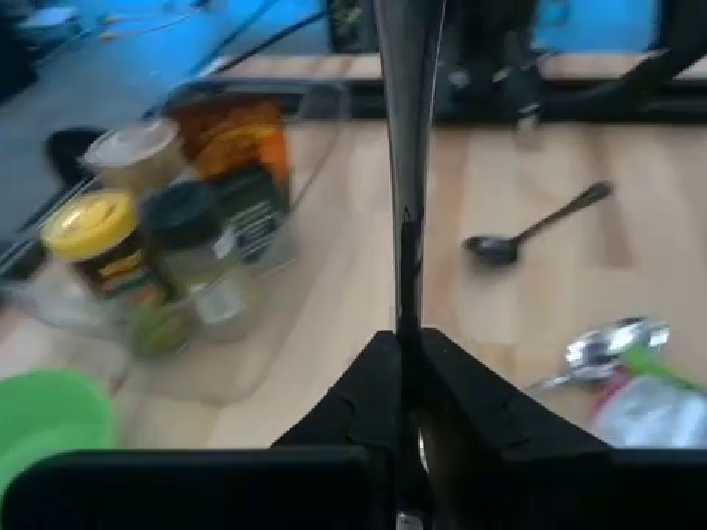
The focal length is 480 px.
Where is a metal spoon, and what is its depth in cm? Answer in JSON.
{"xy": [592, 354], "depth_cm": 28.4}
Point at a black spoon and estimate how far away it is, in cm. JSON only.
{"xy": [494, 249], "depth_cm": 35.7}
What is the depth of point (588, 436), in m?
0.061
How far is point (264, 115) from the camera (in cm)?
35.8
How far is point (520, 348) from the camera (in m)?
0.312
